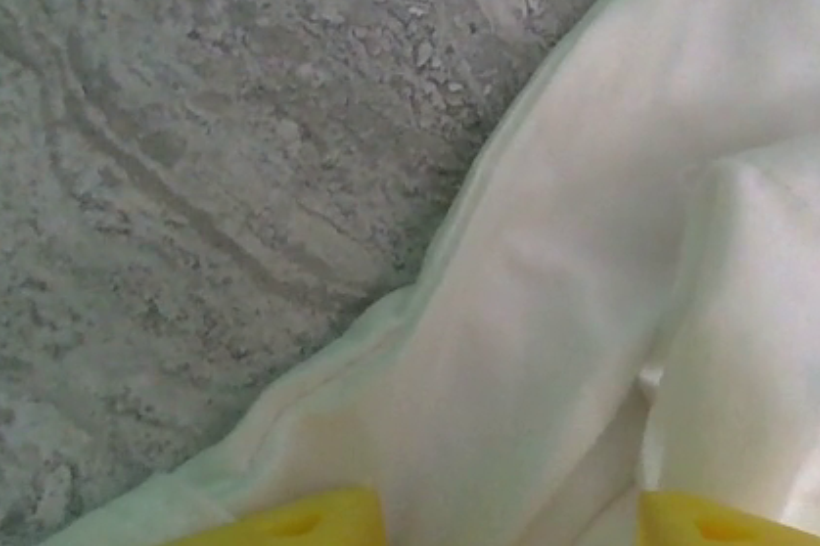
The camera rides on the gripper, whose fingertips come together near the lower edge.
The lateral move that lines the hand up with the white cloth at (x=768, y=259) is 3.6 cm right.
The along-axis distance from the fingertips to the white cloth works out to 2.5 cm.
